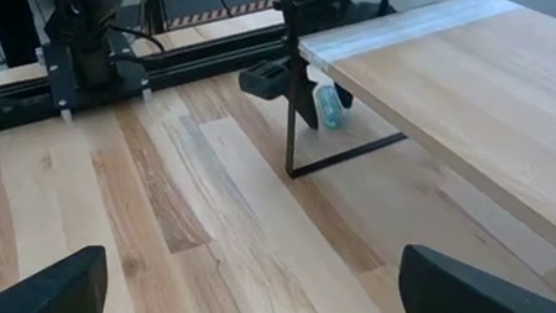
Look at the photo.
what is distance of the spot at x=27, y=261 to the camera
39.5 centimeters
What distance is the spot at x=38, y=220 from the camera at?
43.5 centimeters
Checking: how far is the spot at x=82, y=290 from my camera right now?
8.4 centimeters
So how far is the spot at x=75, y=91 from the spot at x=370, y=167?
37.4 centimeters
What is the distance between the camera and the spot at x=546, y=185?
26.2 centimeters
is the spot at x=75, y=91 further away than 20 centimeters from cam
Yes
